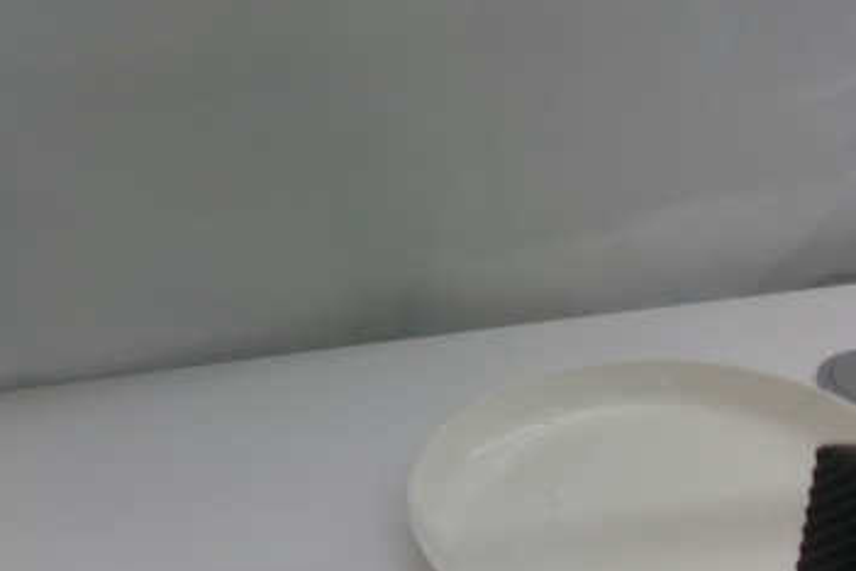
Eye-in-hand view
Input: Left or right: which way must the jaws travel to line up with the cream-white bowl at pixel [657, 503]? Reply in plain English.
Output: For alignment with the cream-white bowl at pixel [657, 503], the direction of travel is right.
Input: find the forward offset of the cream-white bowl at pixel [657, 503] from the fingertips along the tool axis
Reply in plain English.
Output: The forward distance from the fingertips along the gripper's pointing direction to the cream-white bowl at pixel [657, 503] is 270mm.
